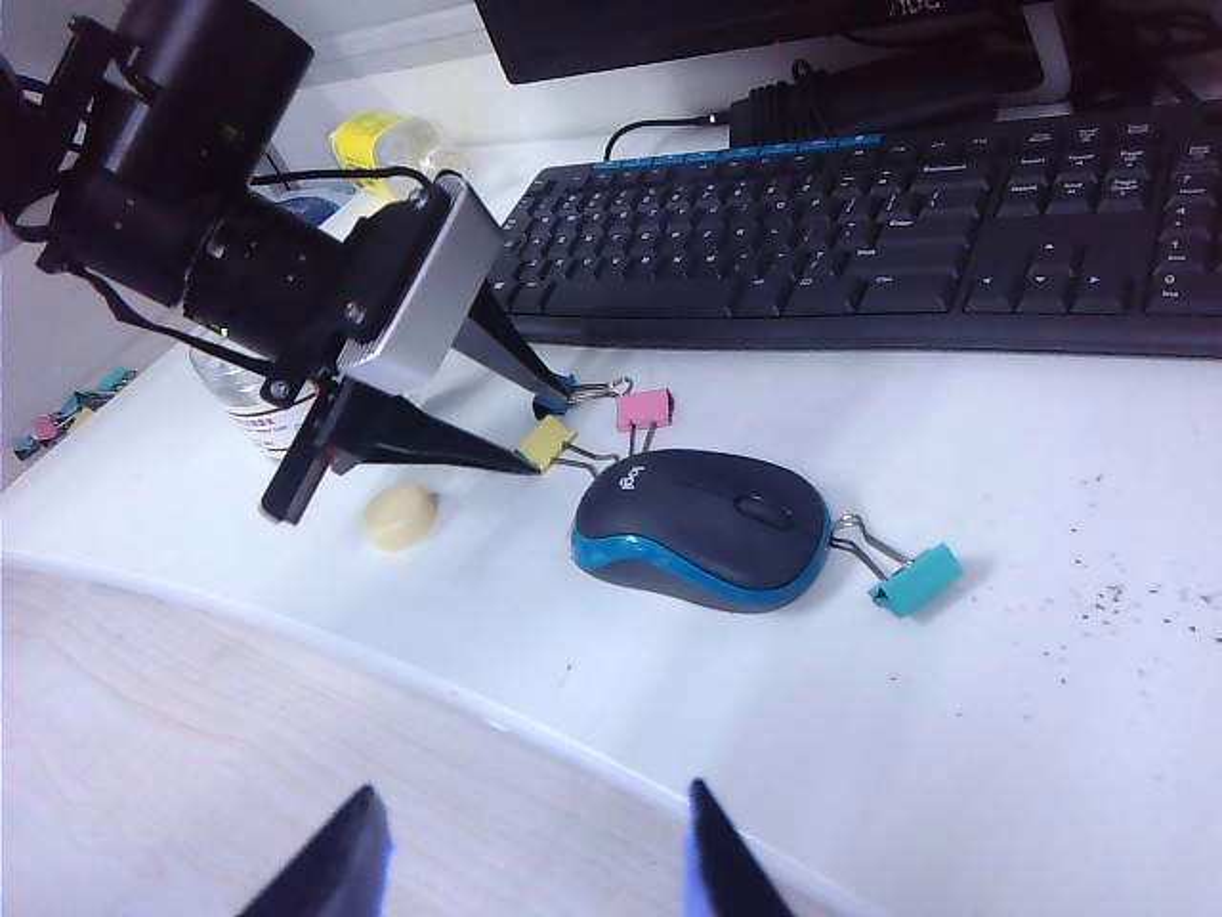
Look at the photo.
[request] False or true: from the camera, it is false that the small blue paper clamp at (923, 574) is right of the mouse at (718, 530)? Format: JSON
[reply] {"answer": "false"}
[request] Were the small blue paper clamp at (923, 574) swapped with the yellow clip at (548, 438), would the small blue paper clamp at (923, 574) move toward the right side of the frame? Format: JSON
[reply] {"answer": "no"}
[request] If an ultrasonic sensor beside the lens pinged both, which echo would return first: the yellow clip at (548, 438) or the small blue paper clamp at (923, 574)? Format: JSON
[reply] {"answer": "the small blue paper clamp"}
